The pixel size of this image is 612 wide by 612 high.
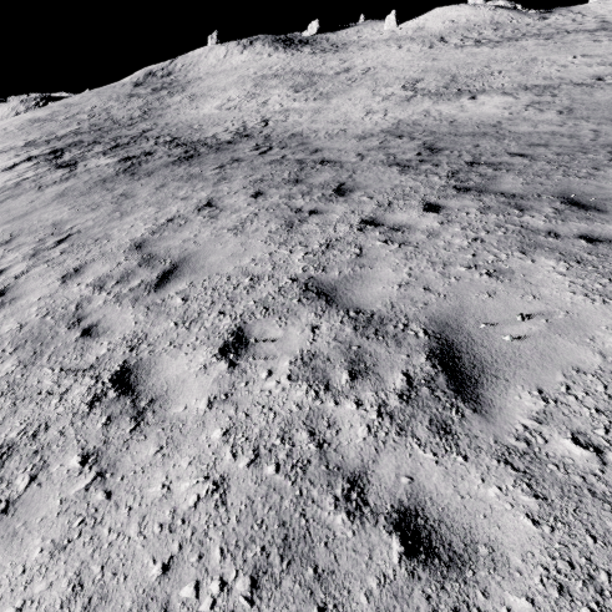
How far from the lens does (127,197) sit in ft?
35.4

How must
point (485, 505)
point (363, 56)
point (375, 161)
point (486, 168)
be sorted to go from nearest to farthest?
point (485, 505), point (486, 168), point (375, 161), point (363, 56)

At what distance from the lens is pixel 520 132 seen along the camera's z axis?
37.5 ft

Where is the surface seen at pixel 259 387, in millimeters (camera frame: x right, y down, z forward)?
(-372, 650, 3209)

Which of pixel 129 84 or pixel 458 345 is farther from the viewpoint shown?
pixel 129 84

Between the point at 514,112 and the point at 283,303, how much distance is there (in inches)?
581

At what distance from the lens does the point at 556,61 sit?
22.8 m

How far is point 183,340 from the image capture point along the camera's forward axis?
404cm

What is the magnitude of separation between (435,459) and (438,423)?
0.92ft

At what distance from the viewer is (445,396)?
2776 mm

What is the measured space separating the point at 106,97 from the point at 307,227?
191 ft

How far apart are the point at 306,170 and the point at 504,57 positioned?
81.4 ft

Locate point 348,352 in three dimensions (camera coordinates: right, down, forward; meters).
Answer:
(0.36, 0.39, 3.40)

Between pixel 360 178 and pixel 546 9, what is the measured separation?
55370 mm

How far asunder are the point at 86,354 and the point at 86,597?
2.64 m

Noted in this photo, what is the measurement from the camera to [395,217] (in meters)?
6.17

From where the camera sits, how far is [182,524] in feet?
7.53

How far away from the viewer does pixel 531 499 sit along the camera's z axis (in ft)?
6.81

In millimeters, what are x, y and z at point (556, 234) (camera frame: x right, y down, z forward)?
(2968, -844, 4737)

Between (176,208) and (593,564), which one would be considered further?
(176,208)

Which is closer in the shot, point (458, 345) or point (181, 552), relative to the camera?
point (181, 552)

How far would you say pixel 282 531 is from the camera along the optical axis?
216cm

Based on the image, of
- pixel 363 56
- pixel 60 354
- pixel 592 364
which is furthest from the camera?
pixel 363 56
